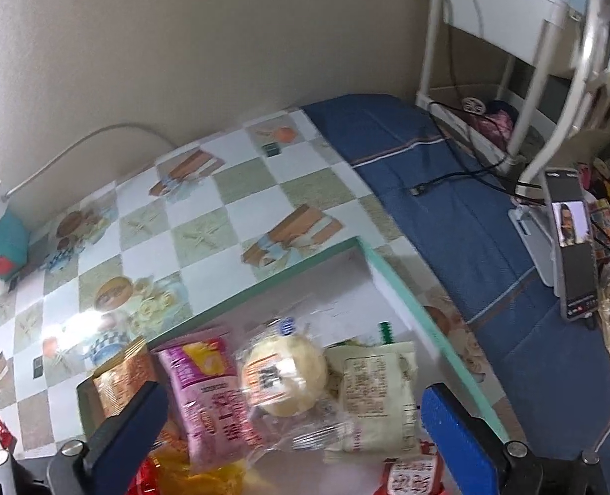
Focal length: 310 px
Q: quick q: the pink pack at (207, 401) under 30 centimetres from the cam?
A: Yes.
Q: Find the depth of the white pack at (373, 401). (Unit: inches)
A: 6.8
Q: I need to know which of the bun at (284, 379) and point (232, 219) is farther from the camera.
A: point (232, 219)
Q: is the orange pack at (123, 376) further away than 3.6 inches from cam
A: Yes.
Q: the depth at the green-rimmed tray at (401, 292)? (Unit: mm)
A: 239
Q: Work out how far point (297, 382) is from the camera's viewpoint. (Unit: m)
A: 0.170
